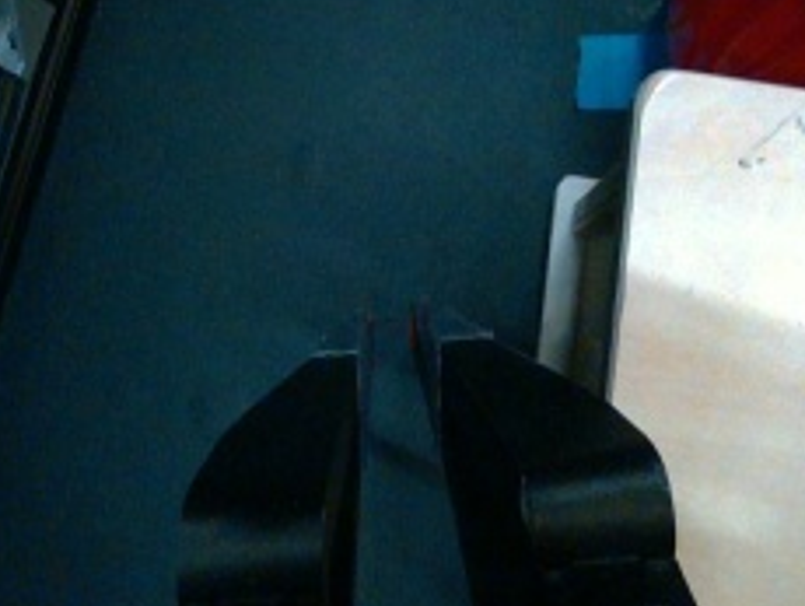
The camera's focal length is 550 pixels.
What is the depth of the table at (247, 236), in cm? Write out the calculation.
Actual size ≈ 23.1 cm
Opposite edges: (48, 175), (533, 324)
Size in the image = √((533 − 48)² + (324 − 175)²) = 507 px
Depth = focal length × actual size ÷ size in the image = 550 × 23.1 ÷ 507 = 25.1 cm
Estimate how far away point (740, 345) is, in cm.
12.6
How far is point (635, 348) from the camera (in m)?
0.128
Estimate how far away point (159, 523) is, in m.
0.244
